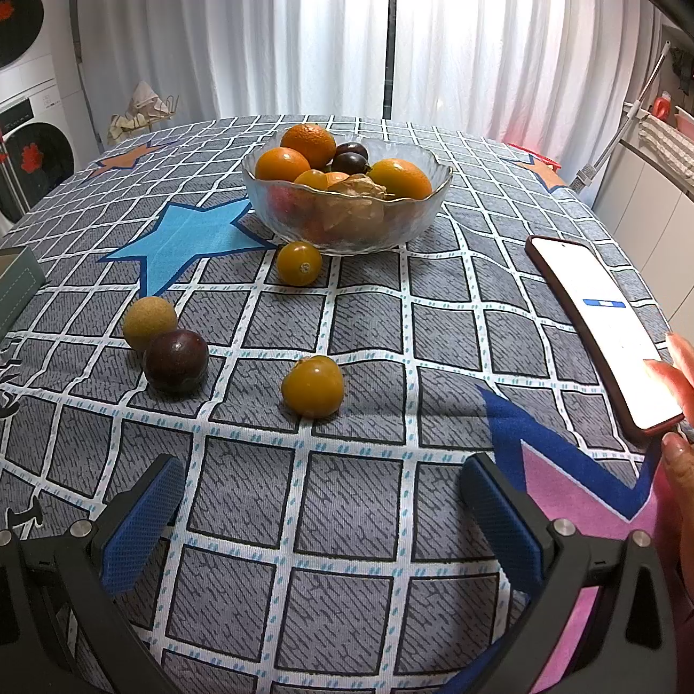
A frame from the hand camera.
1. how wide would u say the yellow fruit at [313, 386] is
Approximately 2.2 centimeters
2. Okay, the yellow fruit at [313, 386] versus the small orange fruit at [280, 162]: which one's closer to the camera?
The yellow fruit
